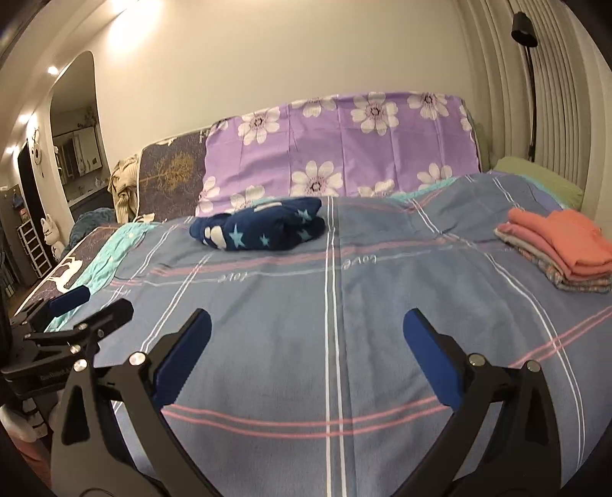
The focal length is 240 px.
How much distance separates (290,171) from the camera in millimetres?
1045

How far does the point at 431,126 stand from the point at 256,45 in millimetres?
1035

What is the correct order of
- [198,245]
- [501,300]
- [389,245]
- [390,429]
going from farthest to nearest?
[198,245]
[389,245]
[501,300]
[390,429]

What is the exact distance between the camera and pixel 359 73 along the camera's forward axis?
3.222 feet

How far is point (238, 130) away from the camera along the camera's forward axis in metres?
1.089

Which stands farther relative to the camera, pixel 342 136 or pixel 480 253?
pixel 342 136

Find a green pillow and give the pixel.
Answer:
(539, 179)

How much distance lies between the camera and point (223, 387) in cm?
23.5

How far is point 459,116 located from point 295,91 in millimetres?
878

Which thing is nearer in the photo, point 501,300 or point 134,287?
point 501,300

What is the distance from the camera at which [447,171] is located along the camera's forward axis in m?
0.937

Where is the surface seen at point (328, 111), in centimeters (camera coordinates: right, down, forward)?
(10.6, -63.7, 100.9)

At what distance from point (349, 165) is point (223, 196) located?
605 mm

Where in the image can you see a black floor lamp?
[524,30]

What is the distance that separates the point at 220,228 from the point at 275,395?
44.4cm

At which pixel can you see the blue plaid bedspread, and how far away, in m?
(382,306), 0.314 m

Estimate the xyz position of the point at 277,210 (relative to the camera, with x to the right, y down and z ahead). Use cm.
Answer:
(-6.5, -7.3, 51.5)

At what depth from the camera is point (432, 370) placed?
7.4 cm

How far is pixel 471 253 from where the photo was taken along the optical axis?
363 millimetres

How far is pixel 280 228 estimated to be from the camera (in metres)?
0.492
